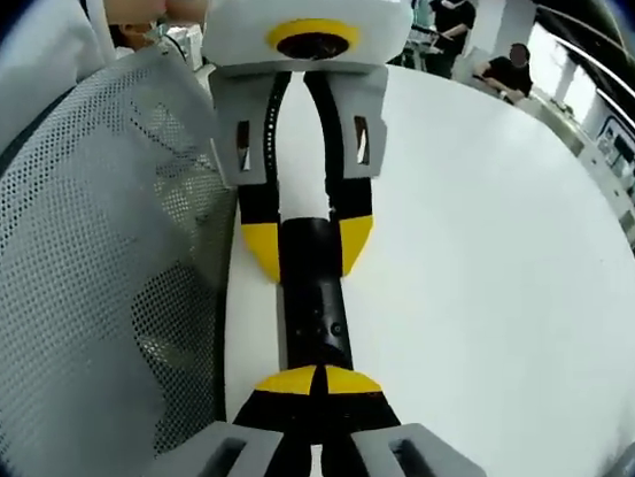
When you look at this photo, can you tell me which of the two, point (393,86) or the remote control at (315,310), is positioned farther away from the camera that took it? point (393,86)
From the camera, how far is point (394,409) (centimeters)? 12.3 cm
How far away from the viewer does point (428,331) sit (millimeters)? 156 mm
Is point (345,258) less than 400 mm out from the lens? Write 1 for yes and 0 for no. 1
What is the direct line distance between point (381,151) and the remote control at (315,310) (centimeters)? 10.8 cm
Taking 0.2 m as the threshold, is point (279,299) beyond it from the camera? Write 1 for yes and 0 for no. 0
